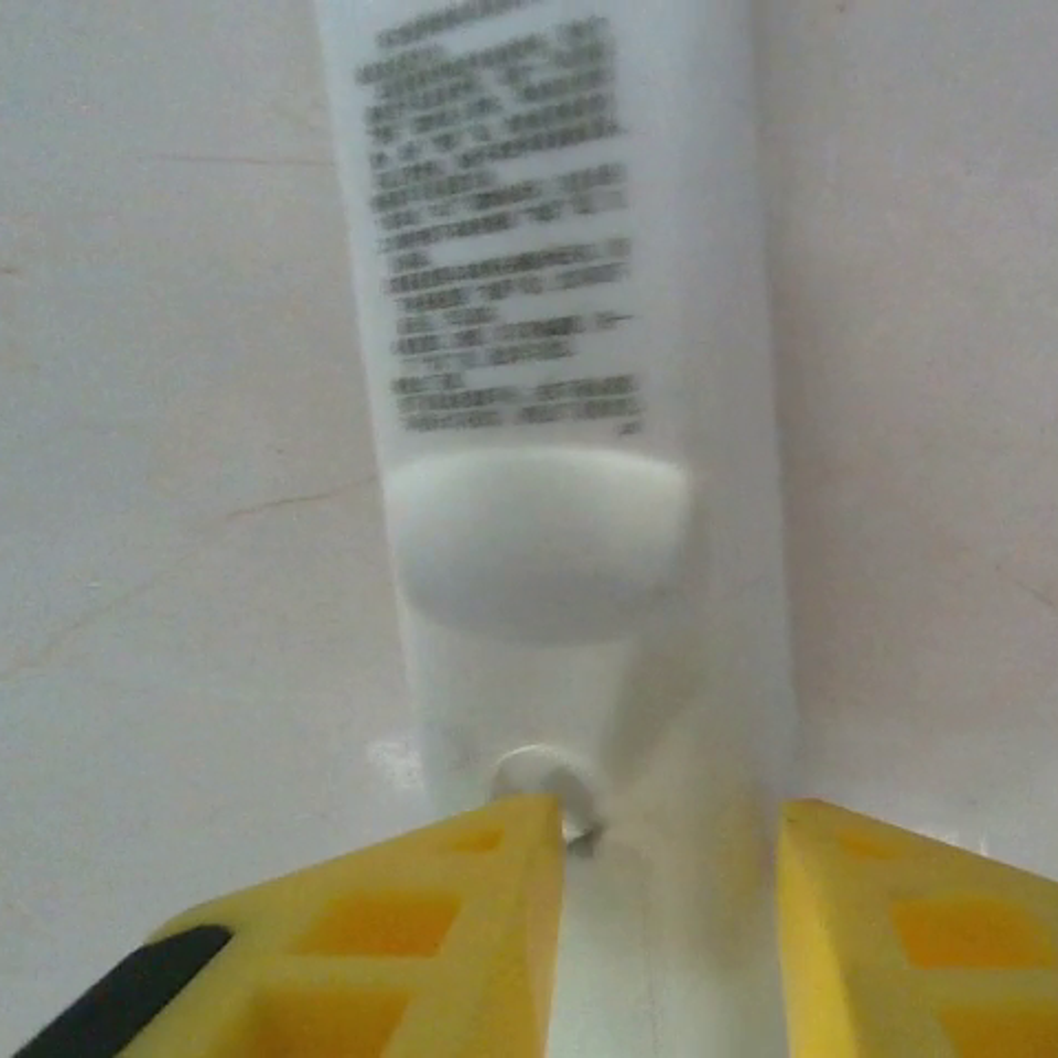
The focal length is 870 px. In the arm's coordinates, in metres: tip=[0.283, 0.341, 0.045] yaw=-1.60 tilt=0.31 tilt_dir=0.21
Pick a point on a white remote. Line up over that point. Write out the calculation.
White remote: at (554, 331)
Where the gripper would land: (671, 838)
Error right in the image ≈ -0.011 m
Error up in the image ≈ 0.054 m
Image right, in the arm's axes = (cos(yaw), sin(yaw)) = (cos(-1.60), sin(-1.60)) = (-0.029, -1.000)
Image up, in the arm's axes = (-sin(yaw), cos(yaw)) = (1.000, -0.029)
Move = error right × image right + error up × image up = -0.011 × (-0.029, -1.000) + 0.054 × (1.000, -0.029) = (0.054, 0.009) m
Goal = tip + move = (0.283, 0.341) + (0.054, 0.009) = (0.337, 0.350) m
Distance to move = √(0.054² + 0.009²) = 0.055 m
Lined up already (within 0.02 m)? 0.055 ≥ 0.02, so no
